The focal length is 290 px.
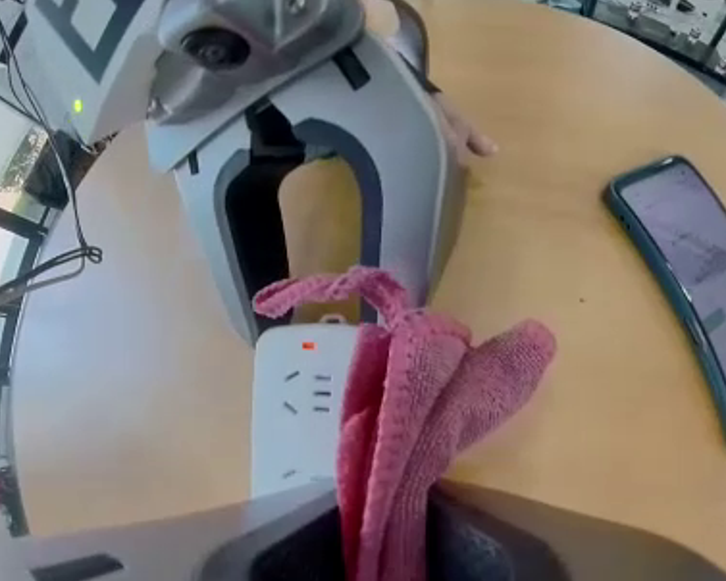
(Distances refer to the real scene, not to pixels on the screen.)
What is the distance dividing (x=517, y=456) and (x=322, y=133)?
14.6 centimetres

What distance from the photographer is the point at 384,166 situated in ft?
0.270

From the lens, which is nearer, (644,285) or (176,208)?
(644,285)

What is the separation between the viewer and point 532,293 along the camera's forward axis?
0.127 metres

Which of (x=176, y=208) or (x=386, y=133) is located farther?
(x=176, y=208)

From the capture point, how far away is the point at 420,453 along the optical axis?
0.075 m

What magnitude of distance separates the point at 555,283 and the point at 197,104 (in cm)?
16.7

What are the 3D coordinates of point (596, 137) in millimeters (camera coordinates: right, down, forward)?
(143, -103, 145)

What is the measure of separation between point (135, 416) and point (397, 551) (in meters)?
0.220

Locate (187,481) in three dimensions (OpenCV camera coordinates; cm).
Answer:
(-11.7, 11.9, 15.0)

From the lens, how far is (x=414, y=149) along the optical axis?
0.078 metres

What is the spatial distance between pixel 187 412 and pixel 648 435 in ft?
0.846

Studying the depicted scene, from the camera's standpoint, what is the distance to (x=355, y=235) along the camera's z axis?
16.9 cm

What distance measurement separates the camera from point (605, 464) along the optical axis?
0.090 m

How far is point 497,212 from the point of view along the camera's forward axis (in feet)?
0.481

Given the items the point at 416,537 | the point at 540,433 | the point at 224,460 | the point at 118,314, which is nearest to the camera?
the point at 416,537

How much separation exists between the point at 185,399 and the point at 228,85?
17.5cm

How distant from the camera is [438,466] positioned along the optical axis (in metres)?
0.075

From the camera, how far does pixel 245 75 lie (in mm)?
84

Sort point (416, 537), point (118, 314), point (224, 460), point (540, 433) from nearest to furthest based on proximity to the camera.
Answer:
point (416, 537) < point (540, 433) < point (224, 460) < point (118, 314)

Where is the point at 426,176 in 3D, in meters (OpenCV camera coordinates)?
(0.017, -0.032, 0.079)

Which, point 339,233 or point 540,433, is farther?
point 339,233

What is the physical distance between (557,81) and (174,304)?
12.67 inches
